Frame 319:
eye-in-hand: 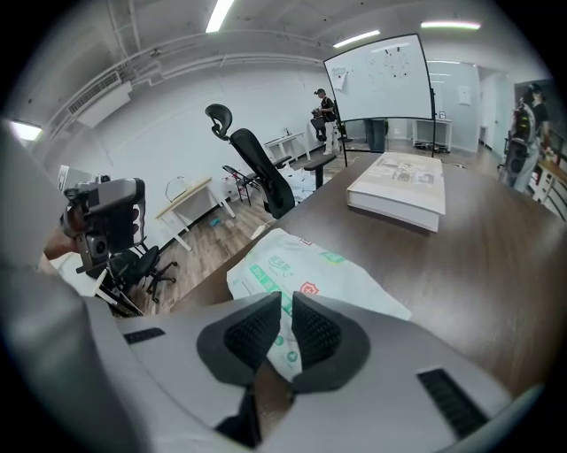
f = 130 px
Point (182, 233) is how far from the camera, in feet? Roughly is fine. About 8 ft
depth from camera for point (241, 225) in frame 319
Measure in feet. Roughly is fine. About 6 ft
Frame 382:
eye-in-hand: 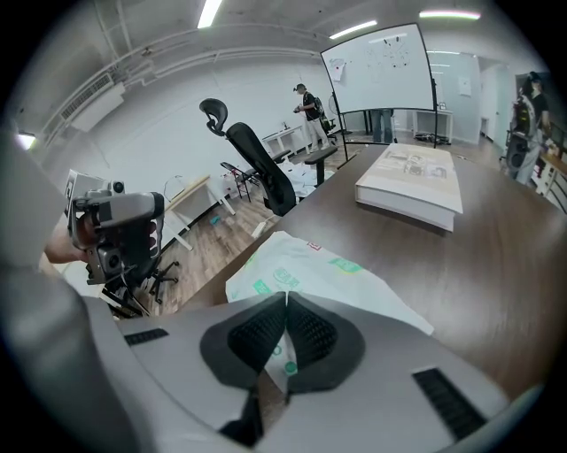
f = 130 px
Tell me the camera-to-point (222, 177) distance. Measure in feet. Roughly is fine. About 8 ft
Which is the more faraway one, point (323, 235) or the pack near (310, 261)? Point (323, 235)
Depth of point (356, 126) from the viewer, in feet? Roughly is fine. About 12 ft
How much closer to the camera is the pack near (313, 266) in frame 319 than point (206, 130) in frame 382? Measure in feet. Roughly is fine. 6 ft
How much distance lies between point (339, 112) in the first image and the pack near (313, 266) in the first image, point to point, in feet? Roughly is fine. About 7 ft
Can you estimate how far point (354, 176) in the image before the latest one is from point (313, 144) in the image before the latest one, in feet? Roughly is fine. About 14 ft
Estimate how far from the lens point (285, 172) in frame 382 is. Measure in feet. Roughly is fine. About 4 ft
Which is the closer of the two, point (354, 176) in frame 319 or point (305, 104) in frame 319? Point (354, 176) in frame 319
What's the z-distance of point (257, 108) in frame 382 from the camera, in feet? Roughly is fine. About 8 ft
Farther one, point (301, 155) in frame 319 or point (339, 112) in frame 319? Point (301, 155) in frame 319
